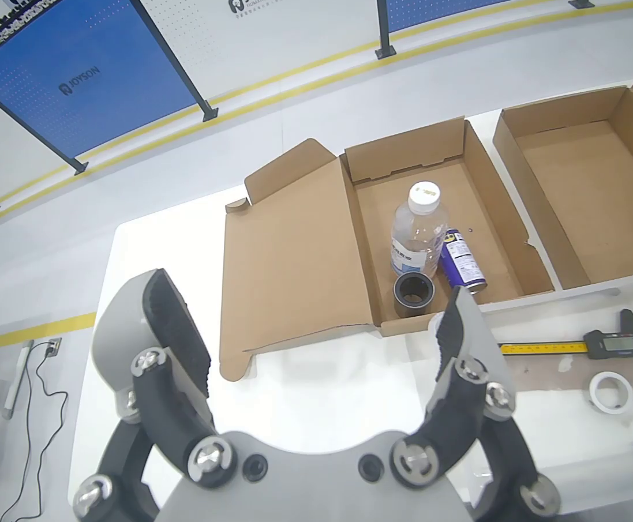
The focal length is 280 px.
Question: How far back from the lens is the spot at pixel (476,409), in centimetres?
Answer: 7.2 cm

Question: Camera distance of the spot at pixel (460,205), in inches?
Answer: 18.2 in

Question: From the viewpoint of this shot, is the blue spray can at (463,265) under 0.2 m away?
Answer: no

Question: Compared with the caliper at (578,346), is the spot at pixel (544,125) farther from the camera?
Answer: yes

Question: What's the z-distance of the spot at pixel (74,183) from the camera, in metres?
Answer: 2.571 m

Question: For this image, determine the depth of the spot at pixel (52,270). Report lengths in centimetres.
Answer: 202.0 cm

